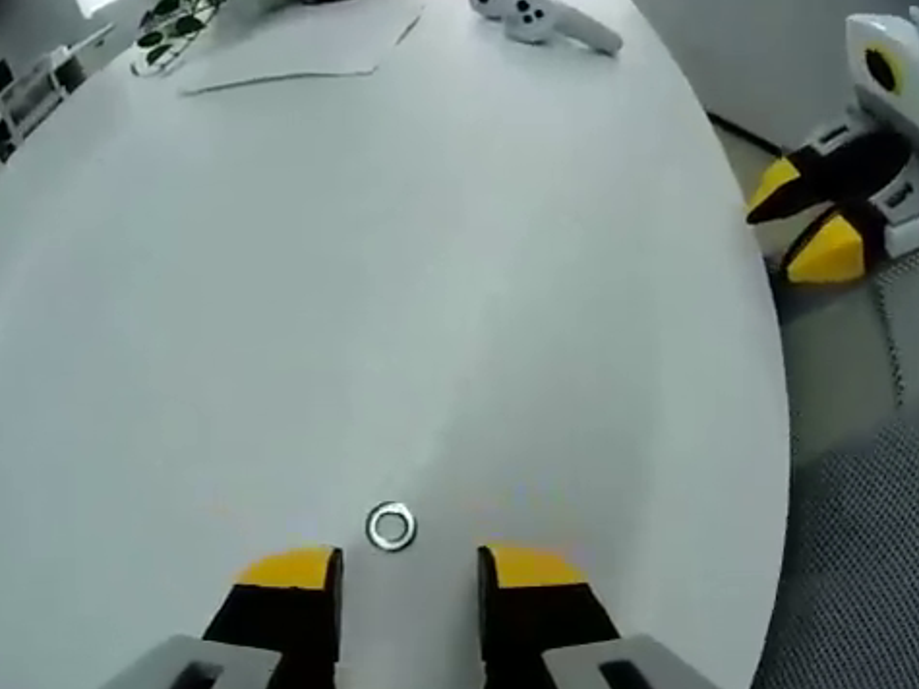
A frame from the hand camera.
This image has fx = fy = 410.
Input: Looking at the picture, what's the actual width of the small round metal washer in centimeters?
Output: 1.9 cm
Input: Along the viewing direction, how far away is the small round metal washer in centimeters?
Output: 15.2 cm
